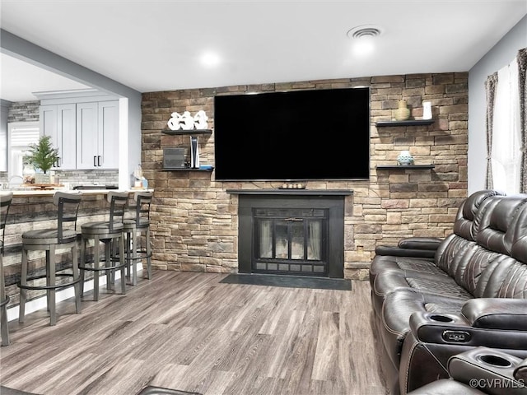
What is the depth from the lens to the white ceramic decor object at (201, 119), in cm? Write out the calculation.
Edge pixels: (201, 110), (201, 129)
Real span across the view: about 27.7 cm
Apparent span = 129 - 110 = 19 px
Focal length: about 370 px
Depth = focal length * real span / apparent span = 370 * 27.7 / 19 = 539.4 cm
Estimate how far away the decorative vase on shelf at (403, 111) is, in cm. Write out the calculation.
Edge pixels: (402, 99), (402, 121)
Real span across the view: about 26.7 cm
Apparent span = 121 - 99 = 22 px
Depth = focal length * real span / apparent span = 370 * 26.7 / 22 = 449.0 cm
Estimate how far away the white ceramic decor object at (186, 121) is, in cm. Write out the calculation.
Edge pixels: (186, 110), (186, 130)
Real span across the view: about 27.6 cm
Apparent span = 130 - 110 = 20 px
Depth = focal length * real span / apparent span = 370 * 27.6 / 20 = 510.6 cm
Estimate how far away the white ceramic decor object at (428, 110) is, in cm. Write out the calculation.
Edge pixels: (427, 101), (427, 119)
Real span across the view: about 21.9 cm
Apparent span = 119 - 101 = 18 px
Depth = focal length * real span / apparent span = 370 * 21.9 / 18 = 450.2 cm
